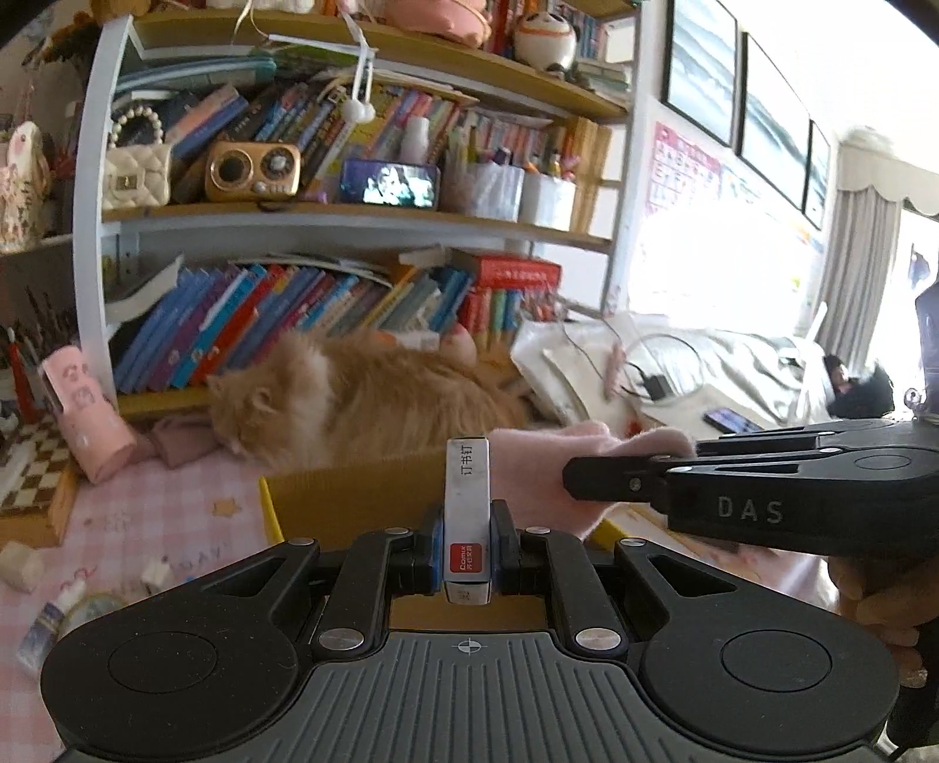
Compute the depth of the upright staple box in camera coordinates. Use cm. -> Approximately 13.0 centimeters
Looking at the picture, what's the actual width of the upright staple box, in cm? -> Approximately 1.4 centimeters
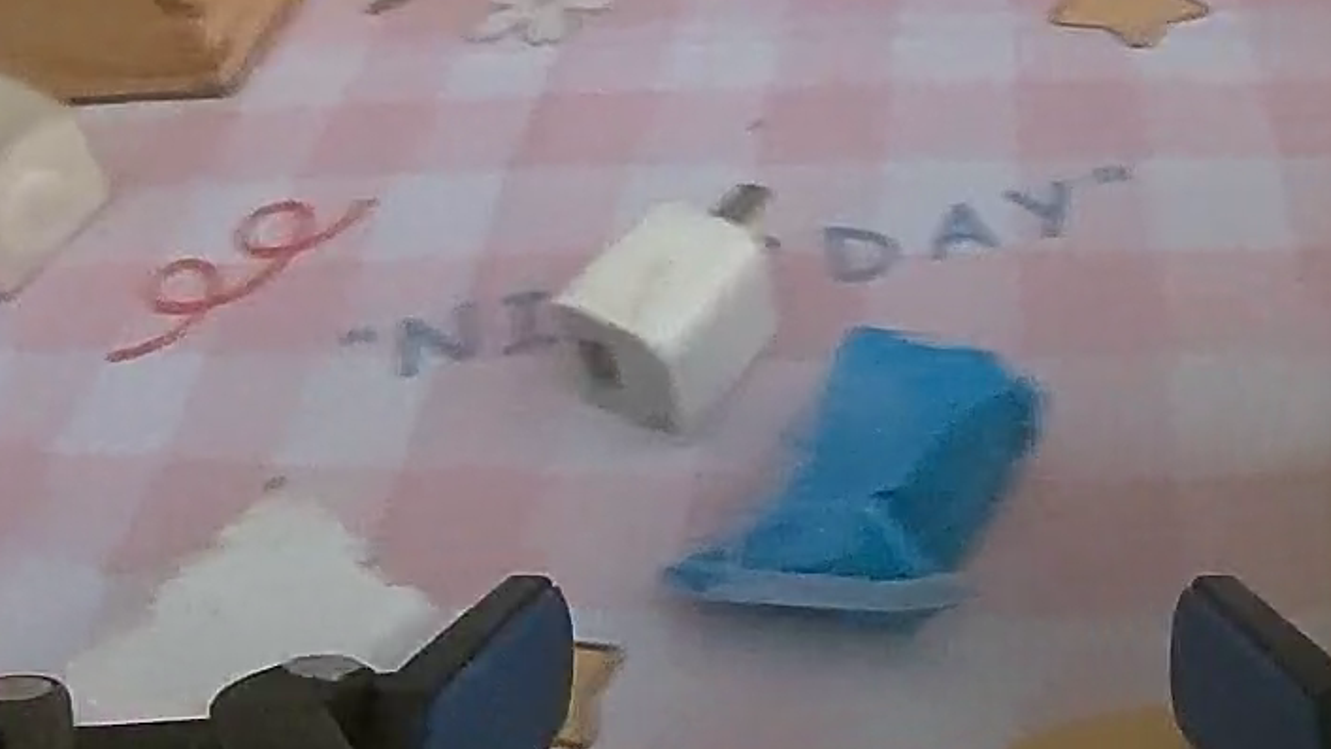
Compute the depth of the blue packet in camera coordinates. Use cm. -> Approximately 19.9 centimeters
Looking at the picture, what's the actual width of the blue packet, in cm? -> Approximately 3.3 centimeters
